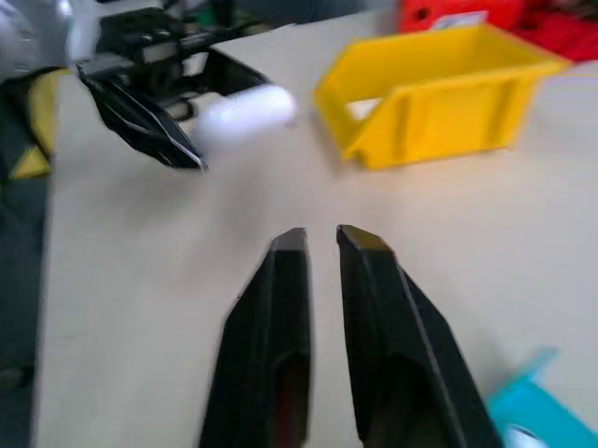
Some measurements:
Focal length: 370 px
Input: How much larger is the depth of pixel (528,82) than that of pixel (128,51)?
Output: 4.0 inches
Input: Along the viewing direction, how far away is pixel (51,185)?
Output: 14.8 inches
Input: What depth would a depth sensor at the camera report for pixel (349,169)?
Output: 14.3 inches
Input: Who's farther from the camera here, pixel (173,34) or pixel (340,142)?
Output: Pixel (340,142)
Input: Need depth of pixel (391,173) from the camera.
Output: 14.0 inches
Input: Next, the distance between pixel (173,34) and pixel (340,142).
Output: 6.9 inches
